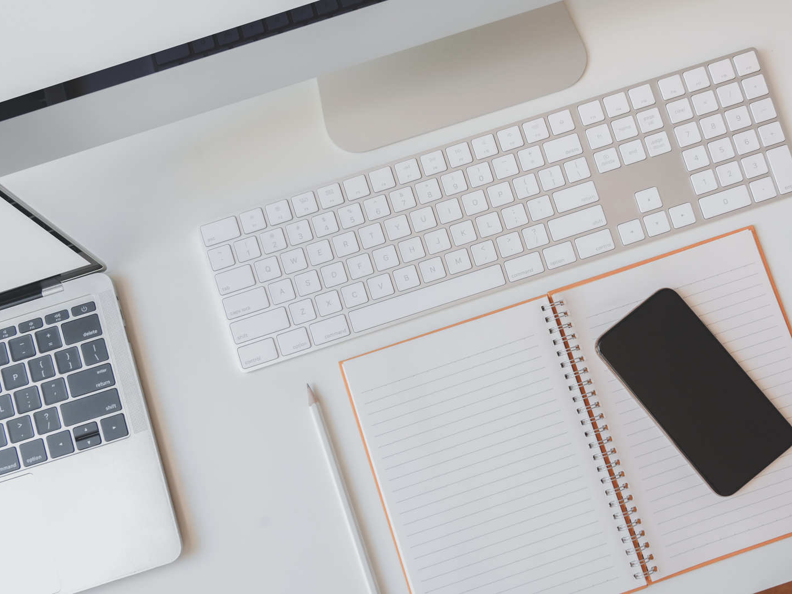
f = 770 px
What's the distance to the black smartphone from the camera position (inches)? about 21.2 inches
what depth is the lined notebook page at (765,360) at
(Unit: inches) about 21.5 inches
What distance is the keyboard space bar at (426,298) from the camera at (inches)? about 21.3 inches
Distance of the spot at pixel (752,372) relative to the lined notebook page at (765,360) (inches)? about 0.5 inches
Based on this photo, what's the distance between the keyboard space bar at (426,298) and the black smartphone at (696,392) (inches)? about 7.8 inches
